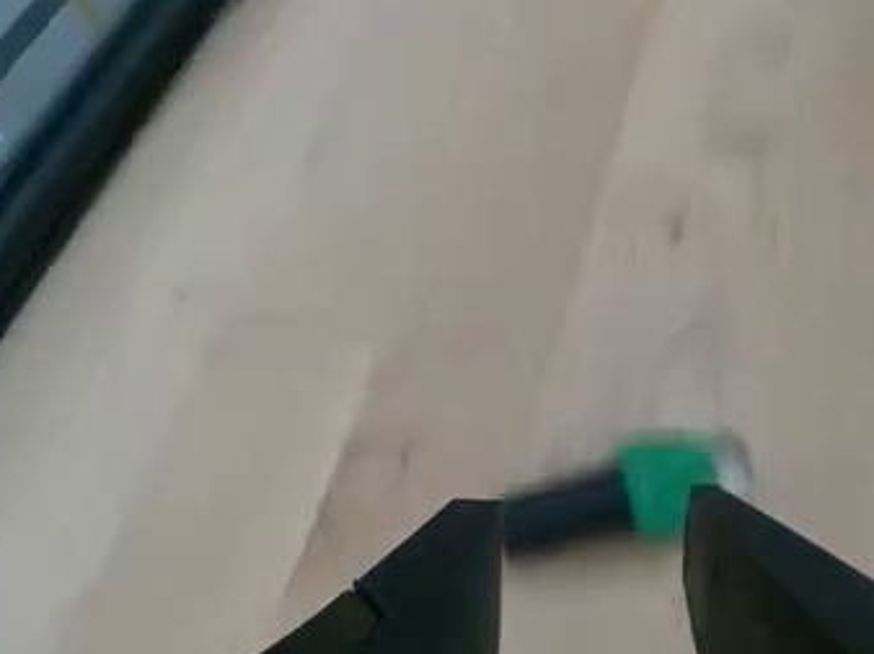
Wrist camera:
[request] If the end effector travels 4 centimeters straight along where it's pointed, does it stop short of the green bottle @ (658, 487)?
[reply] yes
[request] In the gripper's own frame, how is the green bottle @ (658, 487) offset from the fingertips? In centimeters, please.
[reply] right 2.4 centimeters, then down 3.8 centimeters, then forward 7.8 centimeters
